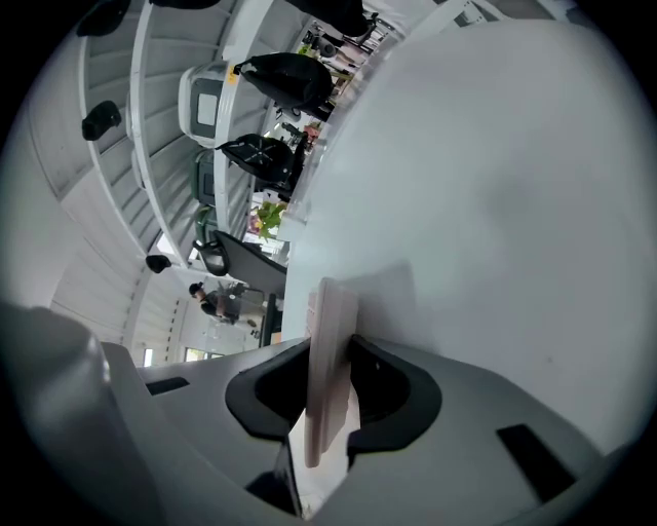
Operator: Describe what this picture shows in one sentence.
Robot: A wide-angle view from a gripper shows a pale flat object between its jaws beside a large plain surface, with chairs, a plant and a person in a bright room with a ribbed ceiling in the background.
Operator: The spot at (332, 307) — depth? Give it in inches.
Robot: approximately 3.9 in
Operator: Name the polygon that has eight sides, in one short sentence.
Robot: A polygon with eight sides is an octagon.
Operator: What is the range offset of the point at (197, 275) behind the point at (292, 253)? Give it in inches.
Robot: approximately 107.1 in
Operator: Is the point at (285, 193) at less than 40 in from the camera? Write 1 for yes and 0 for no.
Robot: 0
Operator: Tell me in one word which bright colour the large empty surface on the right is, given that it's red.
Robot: White
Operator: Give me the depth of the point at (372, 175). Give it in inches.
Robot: approximately 6.2 in
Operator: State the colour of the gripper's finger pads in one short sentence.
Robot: The finger pads are black.
